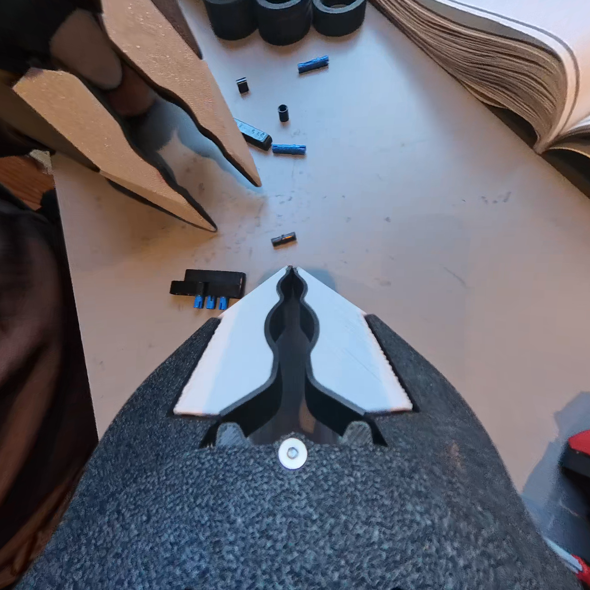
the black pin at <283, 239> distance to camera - 158 millimeters
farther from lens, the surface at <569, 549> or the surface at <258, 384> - the surface at <569, 549>
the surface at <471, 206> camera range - 155 millimeters
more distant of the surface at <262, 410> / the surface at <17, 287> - the surface at <17, 287>
